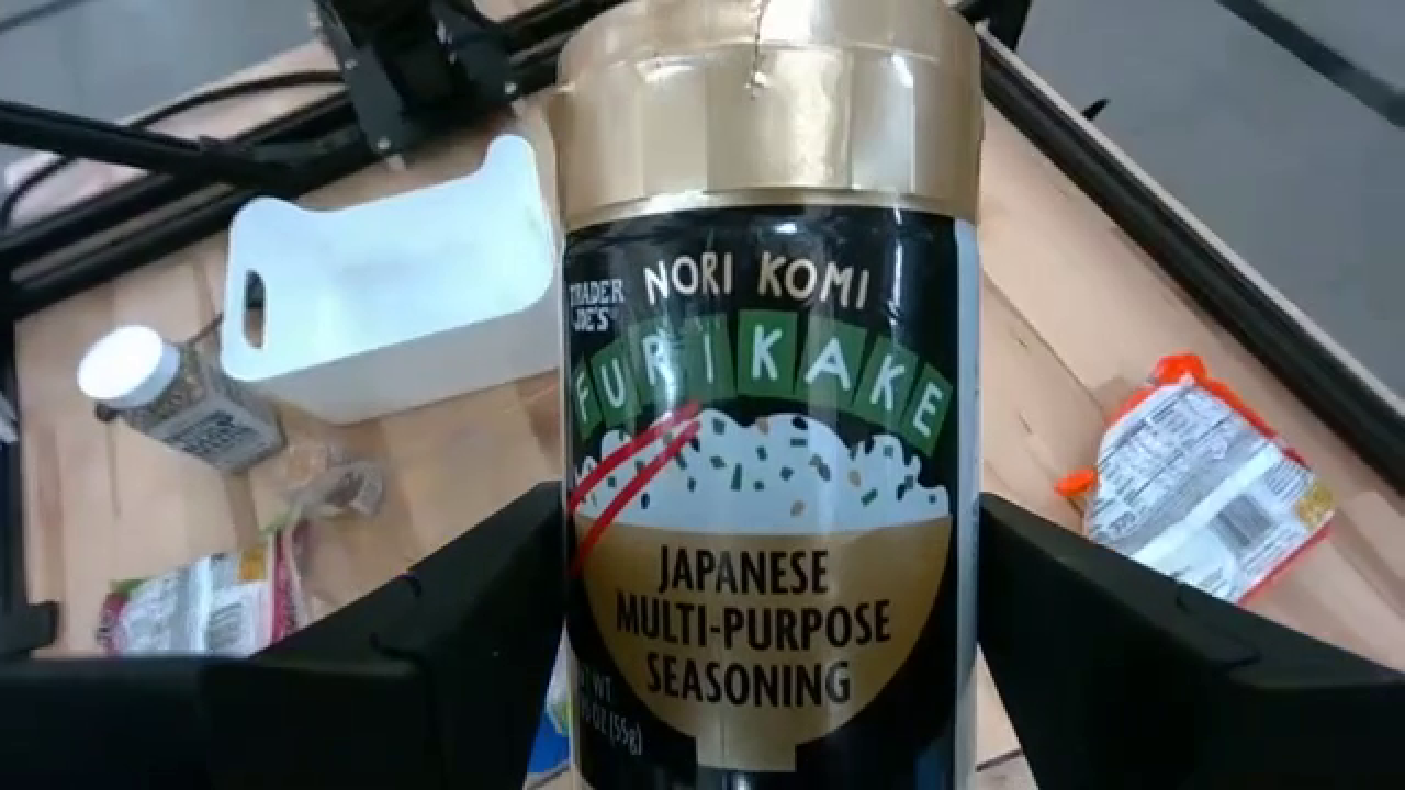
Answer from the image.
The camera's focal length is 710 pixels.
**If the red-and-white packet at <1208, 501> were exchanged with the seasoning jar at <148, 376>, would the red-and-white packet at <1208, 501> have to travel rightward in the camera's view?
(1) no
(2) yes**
(1)

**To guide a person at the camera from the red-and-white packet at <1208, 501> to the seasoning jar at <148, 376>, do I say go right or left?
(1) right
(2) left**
(2)

